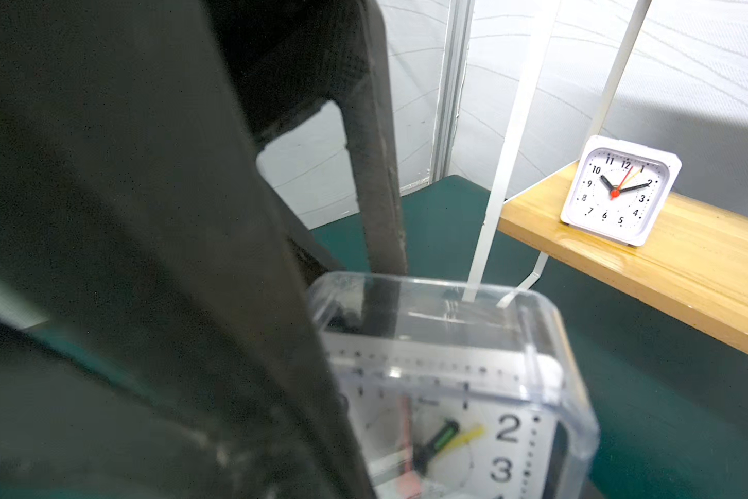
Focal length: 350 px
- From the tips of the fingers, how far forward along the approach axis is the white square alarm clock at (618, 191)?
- around 7 inches
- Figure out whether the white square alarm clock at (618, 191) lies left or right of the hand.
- right
